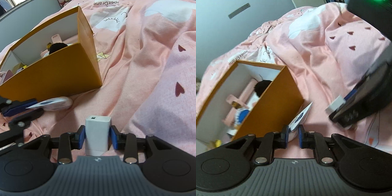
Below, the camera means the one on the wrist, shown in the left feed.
Who's closer to the camera, the rumpled pink bedspread at (145, 63) or the charger at (97, 134)?
Answer: The nearer one is the charger.
how far between the surface at (87, 73) and the charger at (97, 134)
A rough figure will do.
Answer: About 11 cm, straight-line.
Quick one: depth of the surface at (135, 91)? A rough figure will do.
Answer: I'd estimate 16 cm.
Which is at a greater distance from the camera, the orange box at (58, 72) or the packet at (54, 104)?
Answer: The orange box is further away.
Which is nearer to the camera, would you say: the surface at (150, 114) or the surface at (9, 57)?
Answer: The surface at (150, 114) is closer to the camera.
Please report the distance between the lens and the surface at (150, 20). A rough figure will do.
Answer: The camera is 16 cm from the surface at (150, 20).
The surface at (51, 96) or the surface at (32, 148): which one is nearer the camera?
Answer: It's the surface at (32, 148).
Depth of the surface at (87, 73) from the viewer? A rough figure will do.
Answer: It's about 19 cm away.
